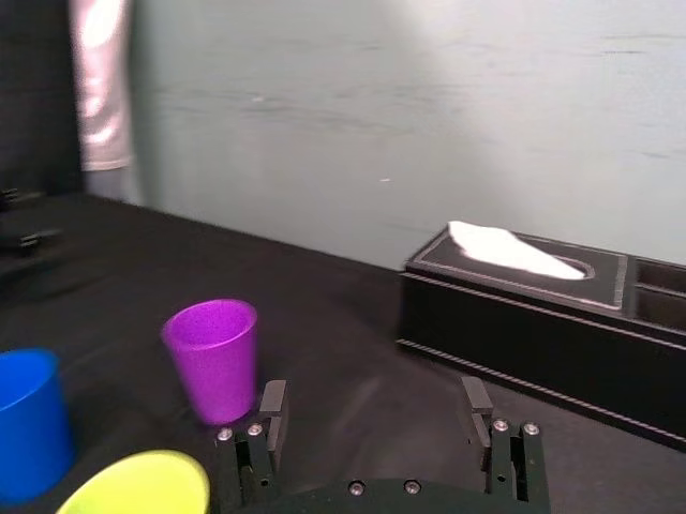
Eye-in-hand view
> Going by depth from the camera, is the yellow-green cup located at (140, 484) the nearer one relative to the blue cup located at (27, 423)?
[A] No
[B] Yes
B
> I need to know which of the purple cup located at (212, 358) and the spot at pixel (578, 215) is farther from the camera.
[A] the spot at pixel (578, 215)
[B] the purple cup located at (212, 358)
A
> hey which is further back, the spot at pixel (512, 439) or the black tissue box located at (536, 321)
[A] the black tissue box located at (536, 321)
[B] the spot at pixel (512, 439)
A
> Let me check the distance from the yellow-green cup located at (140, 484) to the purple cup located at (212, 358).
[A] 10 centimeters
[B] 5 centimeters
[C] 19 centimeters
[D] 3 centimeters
A
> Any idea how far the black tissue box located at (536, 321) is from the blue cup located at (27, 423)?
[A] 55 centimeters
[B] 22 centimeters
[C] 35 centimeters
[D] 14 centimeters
C
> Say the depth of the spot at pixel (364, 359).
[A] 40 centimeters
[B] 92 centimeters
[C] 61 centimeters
A
